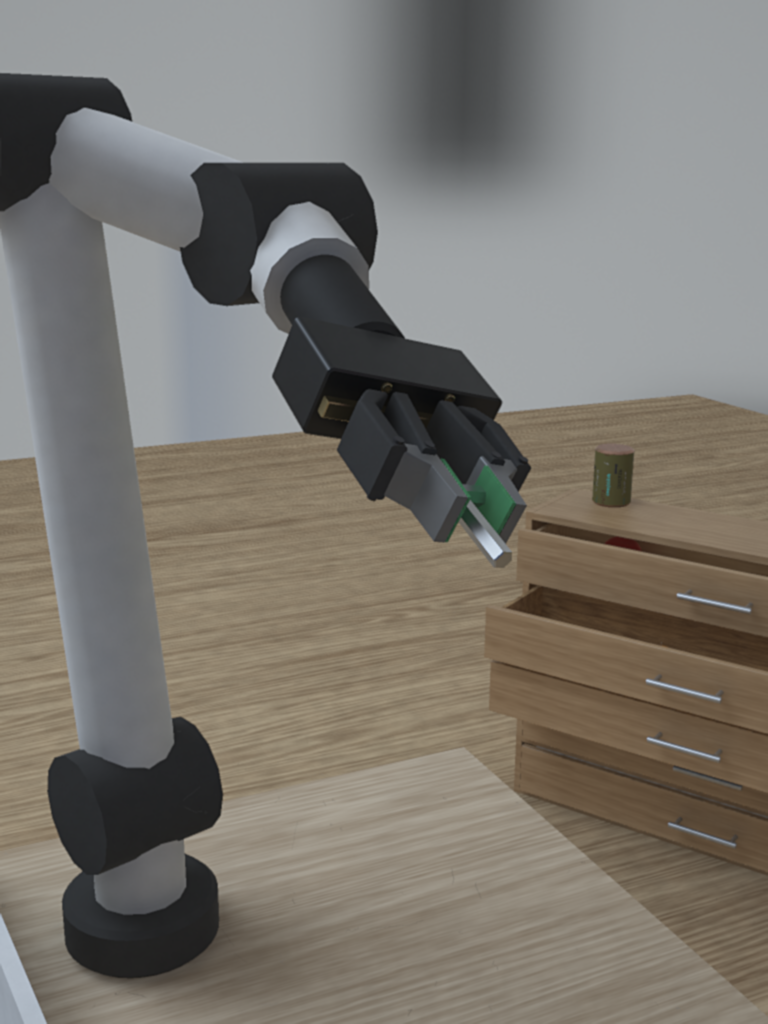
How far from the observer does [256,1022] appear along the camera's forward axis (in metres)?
0.735

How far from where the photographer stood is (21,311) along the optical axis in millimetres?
715

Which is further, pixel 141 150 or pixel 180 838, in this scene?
pixel 180 838

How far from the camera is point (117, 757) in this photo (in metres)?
0.753

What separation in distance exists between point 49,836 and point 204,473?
8.718 ft

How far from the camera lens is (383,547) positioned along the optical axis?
12.954 feet

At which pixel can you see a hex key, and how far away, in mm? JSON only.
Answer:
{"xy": [483, 529], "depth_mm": 485}

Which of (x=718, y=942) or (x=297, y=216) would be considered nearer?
(x=297, y=216)

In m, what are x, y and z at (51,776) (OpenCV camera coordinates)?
(-0.214, 0.170, 0.779)

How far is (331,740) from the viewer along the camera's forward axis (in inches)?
104.71

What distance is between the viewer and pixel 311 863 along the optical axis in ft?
2.948

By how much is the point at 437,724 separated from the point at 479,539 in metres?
2.304

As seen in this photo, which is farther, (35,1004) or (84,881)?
(84,881)

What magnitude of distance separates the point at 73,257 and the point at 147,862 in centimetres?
37.9

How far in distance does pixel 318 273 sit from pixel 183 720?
337 mm

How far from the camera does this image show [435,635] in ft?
10.624

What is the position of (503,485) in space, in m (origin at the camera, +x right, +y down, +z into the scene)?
(0.050, -0.011, 0.507)

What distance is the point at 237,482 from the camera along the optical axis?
4.699 metres
